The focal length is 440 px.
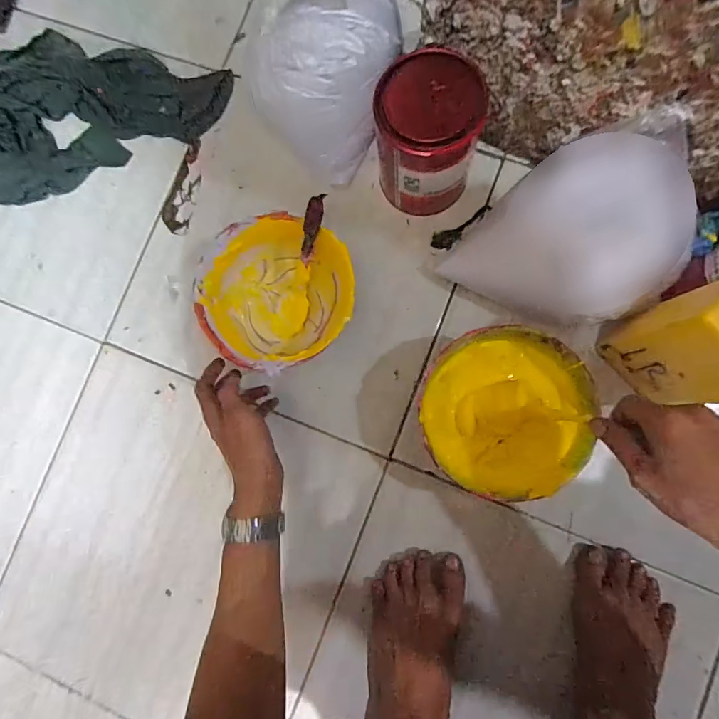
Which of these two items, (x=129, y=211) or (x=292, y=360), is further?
(x=129, y=211)

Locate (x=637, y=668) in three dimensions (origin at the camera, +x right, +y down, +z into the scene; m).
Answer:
(0.277, 0.308, 0.439)

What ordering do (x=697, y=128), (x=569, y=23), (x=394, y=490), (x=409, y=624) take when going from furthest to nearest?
1. (x=394, y=490)
2. (x=409, y=624)
3. (x=697, y=128)
4. (x=569, y=23)

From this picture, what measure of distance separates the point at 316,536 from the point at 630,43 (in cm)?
55.6

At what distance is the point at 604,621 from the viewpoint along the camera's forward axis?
18.06 inches

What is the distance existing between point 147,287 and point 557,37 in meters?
0.520

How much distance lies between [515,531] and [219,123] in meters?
0.640

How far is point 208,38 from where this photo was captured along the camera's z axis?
25.14 inches

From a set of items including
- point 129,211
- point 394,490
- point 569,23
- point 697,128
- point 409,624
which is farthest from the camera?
point 129,211

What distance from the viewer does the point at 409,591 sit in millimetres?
479

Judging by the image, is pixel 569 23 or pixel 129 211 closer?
pixel 569 23

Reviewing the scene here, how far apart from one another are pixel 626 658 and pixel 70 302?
2.533 ft

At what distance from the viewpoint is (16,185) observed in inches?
23.54

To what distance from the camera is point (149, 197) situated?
0.592m

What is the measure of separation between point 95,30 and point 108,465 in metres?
0.620

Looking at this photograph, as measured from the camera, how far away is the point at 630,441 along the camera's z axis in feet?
1.125

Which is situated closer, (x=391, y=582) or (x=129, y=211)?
(x=391, y=582)

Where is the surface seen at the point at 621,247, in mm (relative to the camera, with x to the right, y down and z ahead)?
(267, -114, 448)

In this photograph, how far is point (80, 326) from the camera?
58.4cm

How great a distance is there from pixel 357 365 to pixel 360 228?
0.170 metres

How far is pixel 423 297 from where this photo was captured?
0.540m

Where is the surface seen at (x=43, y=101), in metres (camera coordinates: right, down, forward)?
(-0.440, -0.359, 0.612)

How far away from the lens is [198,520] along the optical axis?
1.771 ft
